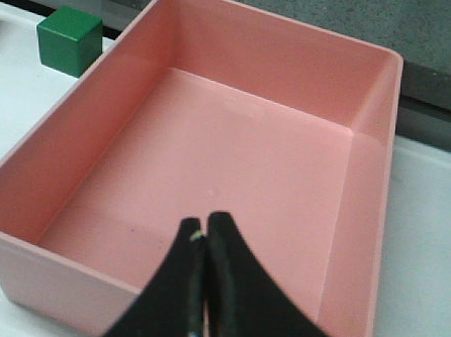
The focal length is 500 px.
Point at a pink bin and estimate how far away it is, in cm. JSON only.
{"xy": [222, 104], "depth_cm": 53.1}
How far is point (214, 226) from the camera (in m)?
0.106
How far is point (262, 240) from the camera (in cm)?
41.5
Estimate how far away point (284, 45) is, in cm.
50.0
